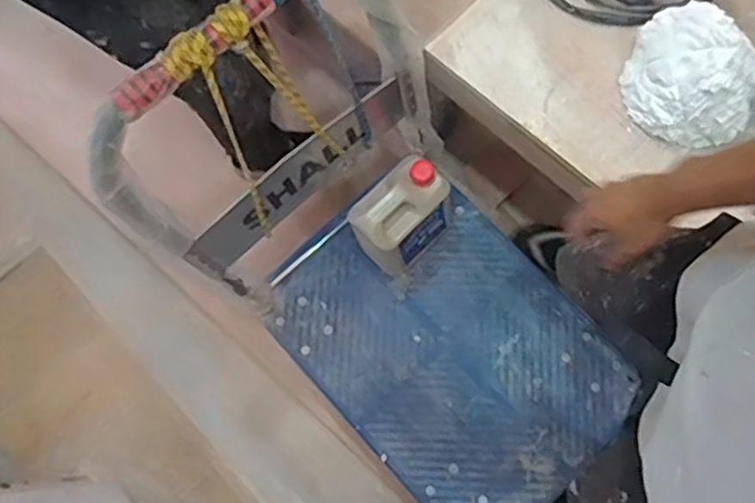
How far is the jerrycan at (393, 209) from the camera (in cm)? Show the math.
Edges: (365, 254), (446, 179)
Real size ≈ 21.4 cm
Apparent size = √((446 - 365)² + (254 - 179)²) = 110 px
Focal length ≈ 680 px
Depth = focal length · real size / apparent size = 680 · 21.4 / 110 = 132.3 cm
